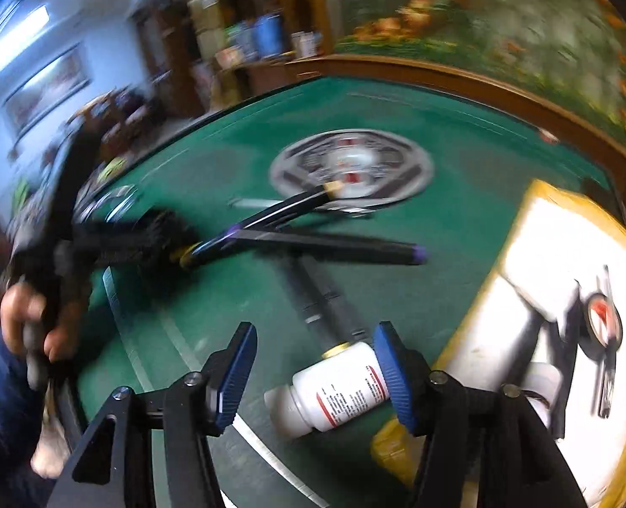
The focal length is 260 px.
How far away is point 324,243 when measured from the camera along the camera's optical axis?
0.190 m

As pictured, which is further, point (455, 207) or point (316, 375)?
point (455, 207)

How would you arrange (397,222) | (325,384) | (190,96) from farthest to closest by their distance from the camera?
(190,96)
(397,222)
(325,384)

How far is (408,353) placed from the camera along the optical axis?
0.297 ft

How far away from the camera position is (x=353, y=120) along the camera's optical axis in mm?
384

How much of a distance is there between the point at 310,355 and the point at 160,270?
0.555 ft

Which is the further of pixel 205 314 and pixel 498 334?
pixel 205 314

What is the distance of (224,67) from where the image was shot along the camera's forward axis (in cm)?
166.0

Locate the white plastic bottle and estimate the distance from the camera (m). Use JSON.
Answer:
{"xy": [334, 391], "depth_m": 0.108}

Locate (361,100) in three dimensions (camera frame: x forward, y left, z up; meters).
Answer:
(0.459, -0.097, 0.314)

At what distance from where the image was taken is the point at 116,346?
17.0cm

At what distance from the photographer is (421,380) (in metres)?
0.074

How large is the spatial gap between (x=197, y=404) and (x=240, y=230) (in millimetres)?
141

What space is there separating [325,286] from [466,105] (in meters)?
0.530

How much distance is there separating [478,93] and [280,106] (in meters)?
0.952

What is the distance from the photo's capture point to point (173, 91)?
2.910 m

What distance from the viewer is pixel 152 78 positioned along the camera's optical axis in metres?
3.069

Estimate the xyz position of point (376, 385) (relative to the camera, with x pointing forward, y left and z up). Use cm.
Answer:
(11.0, -3.0, -6.2)
